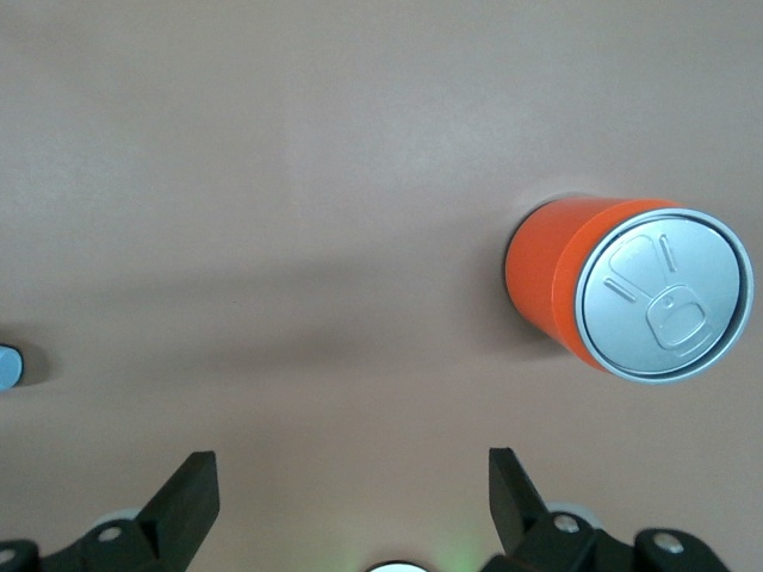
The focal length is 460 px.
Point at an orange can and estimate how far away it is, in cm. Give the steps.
Pixel: (637, 283)
Endpoints: (626, 377), (632, 199)
Size in the image = √((632 - 626)² + (377 - 199)²) = 178 px
Physical size ≈ 16.9 cm
Distance from the camera = focal length · physical size / size in the image = 460 · 16.9 / 178 = 43.7 cm
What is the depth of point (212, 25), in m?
0.551
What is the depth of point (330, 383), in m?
0.643
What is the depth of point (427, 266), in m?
0.613
